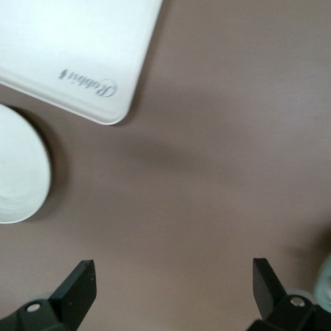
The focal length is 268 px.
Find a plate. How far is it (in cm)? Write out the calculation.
Location: (3, 162)
Edges: (10, 108), (10, 223)
Apparent span = 223 - 108 = 115 px
Actual span ≈ 18.6 cm
Depth = focal length * actual span / apparent span = 268 * 18.6 / 115 = 43.3 cm
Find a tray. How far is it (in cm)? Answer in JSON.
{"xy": [59, 49], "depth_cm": 37.9}
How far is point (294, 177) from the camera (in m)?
0.373
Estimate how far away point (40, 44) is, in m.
0.381
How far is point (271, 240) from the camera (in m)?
0.400
